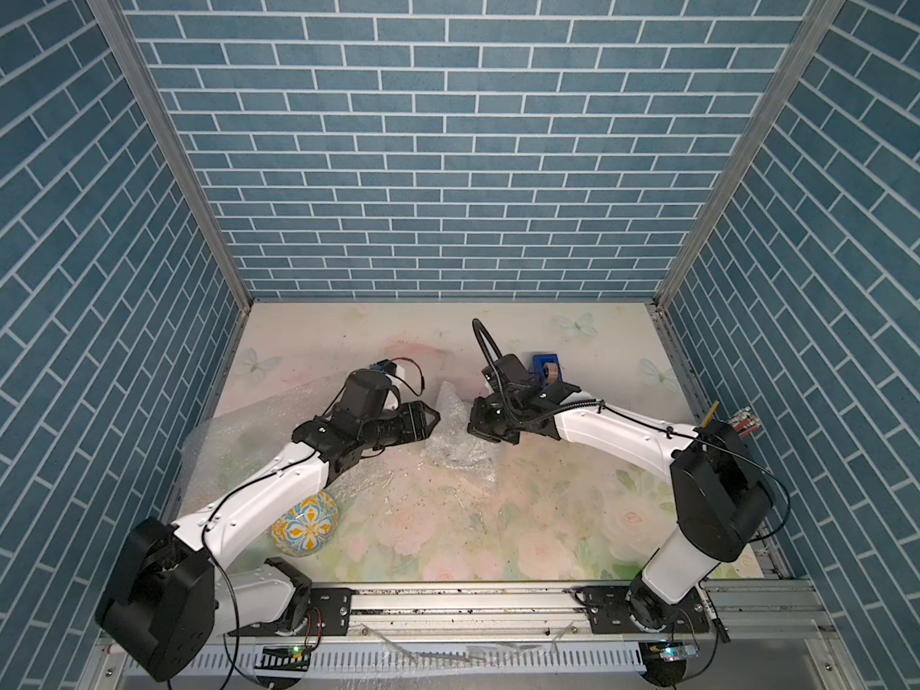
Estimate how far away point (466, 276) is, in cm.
121.2
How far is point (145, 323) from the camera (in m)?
0.845
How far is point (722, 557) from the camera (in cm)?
47.3
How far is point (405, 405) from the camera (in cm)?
72.8
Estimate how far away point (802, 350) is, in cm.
79.3
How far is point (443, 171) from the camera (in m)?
0.974
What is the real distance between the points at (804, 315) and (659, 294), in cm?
48.1
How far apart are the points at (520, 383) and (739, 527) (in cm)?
33.0
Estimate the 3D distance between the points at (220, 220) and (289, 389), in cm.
44.2
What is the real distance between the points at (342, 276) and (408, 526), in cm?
68.2
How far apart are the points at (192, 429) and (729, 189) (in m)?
1.329
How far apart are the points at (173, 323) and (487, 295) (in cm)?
78.6
